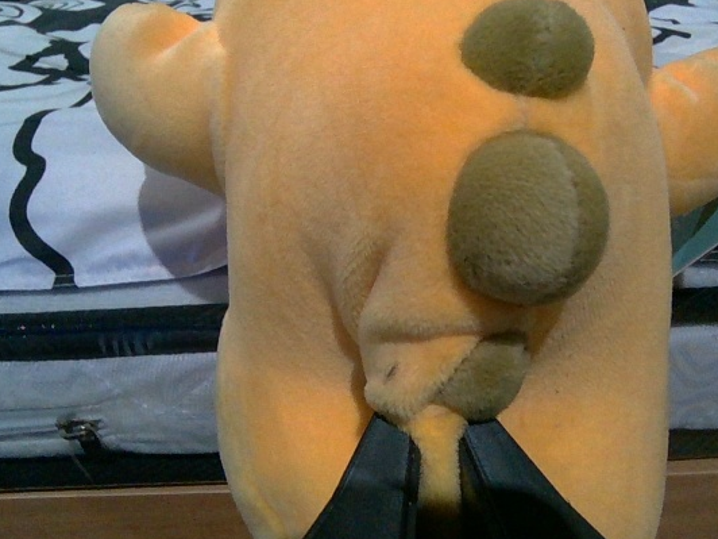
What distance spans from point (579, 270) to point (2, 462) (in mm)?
244

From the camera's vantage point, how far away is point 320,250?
3.64 inches

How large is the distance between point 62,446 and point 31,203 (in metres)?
0.097

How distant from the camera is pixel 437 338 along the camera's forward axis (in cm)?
8.0

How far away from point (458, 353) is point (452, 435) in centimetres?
1.2

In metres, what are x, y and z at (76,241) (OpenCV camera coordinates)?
(-0.102, -0.010, 0.196)

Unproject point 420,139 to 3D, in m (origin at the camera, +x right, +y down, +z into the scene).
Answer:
(0.009, -0.019, 0.079)

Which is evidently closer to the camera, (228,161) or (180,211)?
(228,161)

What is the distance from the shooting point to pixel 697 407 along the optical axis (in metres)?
0.219

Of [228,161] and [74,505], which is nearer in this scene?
[228,161]

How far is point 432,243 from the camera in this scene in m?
0.079

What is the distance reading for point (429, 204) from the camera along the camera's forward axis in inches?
3.10

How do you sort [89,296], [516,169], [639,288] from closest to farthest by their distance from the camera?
[516,169], [639,288], [89,296]

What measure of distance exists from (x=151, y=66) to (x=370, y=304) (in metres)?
0.087

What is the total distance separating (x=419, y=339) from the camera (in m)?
0.080

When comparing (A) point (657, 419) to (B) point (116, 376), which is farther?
(B) point (116, 376)

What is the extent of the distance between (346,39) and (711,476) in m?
0.251

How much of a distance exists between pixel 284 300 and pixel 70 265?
131mm

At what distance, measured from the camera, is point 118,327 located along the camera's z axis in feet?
0.651

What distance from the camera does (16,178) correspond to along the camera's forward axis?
0.206 meters

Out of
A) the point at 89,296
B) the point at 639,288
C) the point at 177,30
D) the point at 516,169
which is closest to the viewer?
the point at 516,169

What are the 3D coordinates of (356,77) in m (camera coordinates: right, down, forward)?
(0.000, -0.031, 0.085)

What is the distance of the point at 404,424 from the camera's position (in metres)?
0.077
